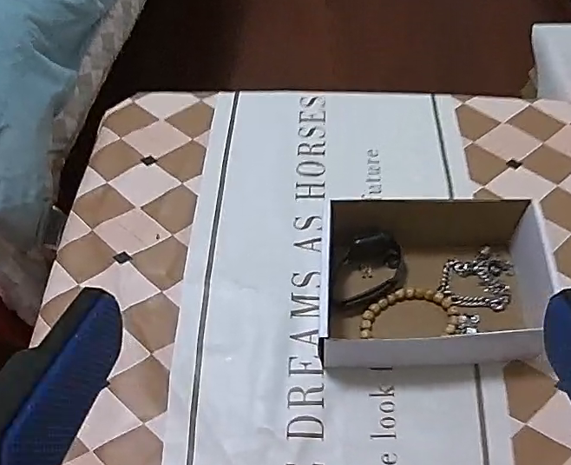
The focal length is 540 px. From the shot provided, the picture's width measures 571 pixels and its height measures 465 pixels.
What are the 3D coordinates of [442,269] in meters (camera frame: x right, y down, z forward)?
(0.137, 0.035, 0.458)

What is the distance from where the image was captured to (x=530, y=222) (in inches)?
16.15

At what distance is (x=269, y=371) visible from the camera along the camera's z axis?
1.379 feet

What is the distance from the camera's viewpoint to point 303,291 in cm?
45.8

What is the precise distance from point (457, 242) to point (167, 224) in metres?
0.269

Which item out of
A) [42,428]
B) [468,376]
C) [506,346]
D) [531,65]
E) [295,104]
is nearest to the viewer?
[42,428]

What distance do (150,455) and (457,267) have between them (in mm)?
303

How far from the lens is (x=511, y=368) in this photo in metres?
0.405

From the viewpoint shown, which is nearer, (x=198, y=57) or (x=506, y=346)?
(x=506, y=346)

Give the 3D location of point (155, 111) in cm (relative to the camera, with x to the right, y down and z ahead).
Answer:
(-15.0, -13.4, 58.6)

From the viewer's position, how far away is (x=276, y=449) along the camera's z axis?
1.263 ft

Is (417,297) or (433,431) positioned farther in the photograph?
(417,297)

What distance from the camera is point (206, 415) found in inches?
15.83

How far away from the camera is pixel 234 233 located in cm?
49.4

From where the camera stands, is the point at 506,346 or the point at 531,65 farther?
the point at 531,65

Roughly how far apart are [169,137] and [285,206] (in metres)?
0.157

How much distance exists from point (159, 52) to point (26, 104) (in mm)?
917

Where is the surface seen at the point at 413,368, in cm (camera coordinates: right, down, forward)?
(10.1, 11.2, 41.5)

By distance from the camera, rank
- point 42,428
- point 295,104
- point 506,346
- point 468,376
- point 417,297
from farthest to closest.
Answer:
point 295,104 > point 417,297 > point 468,376 > point 506,346 > point 42,428

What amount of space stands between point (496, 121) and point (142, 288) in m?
0.412

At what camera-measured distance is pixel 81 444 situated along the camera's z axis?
15.25 inches

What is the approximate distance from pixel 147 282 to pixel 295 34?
1065mm

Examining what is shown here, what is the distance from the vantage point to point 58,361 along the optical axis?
91 mm
